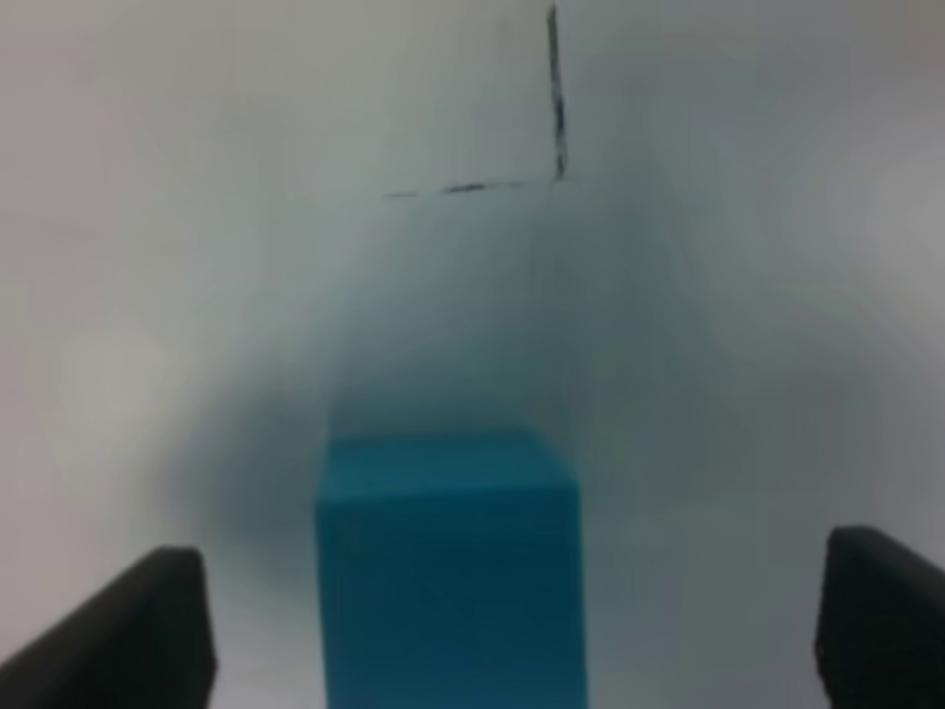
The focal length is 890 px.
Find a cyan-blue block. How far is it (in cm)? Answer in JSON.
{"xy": [448, 535], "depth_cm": 12.5}
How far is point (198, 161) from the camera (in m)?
0.145
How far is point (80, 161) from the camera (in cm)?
14.4
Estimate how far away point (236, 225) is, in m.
0.147
